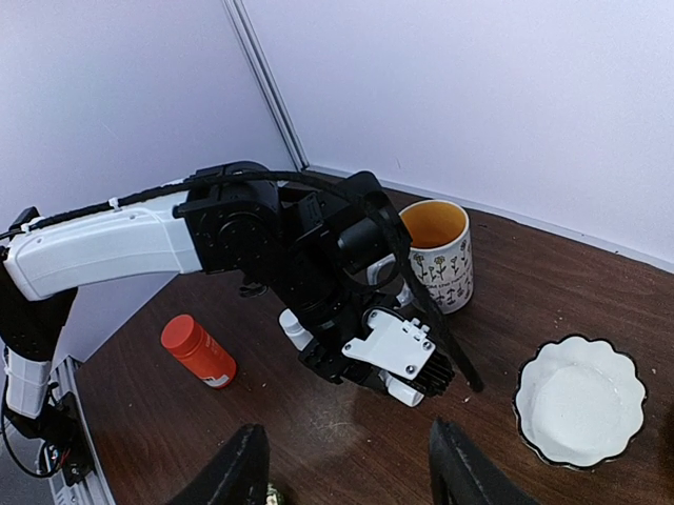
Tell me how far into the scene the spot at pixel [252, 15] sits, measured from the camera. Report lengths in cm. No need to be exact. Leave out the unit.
63
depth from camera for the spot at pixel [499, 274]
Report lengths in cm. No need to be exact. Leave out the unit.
45
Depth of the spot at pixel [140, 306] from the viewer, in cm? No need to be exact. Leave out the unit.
71
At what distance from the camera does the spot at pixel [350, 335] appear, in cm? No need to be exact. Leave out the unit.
31
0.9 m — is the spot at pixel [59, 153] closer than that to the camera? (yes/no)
Yes
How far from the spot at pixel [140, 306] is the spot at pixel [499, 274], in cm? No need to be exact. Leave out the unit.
72
